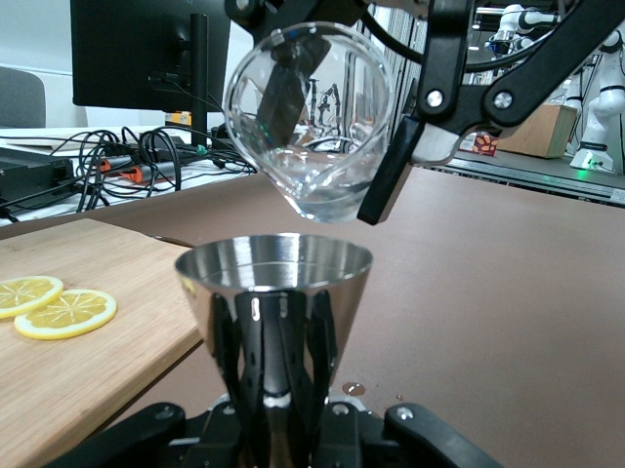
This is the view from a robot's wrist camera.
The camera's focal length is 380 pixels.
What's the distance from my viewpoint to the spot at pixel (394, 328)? Approx. 0.331 meters.
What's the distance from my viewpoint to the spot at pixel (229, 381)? Approx. 0.090 meters.
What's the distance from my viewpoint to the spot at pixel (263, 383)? Approx. 0.087 meters.
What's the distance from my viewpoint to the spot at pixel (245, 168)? Approx. 0.919 meters.
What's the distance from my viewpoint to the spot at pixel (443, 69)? Approx. 0.165 meters.
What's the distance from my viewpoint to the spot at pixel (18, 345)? Approx. 0.227 meters.
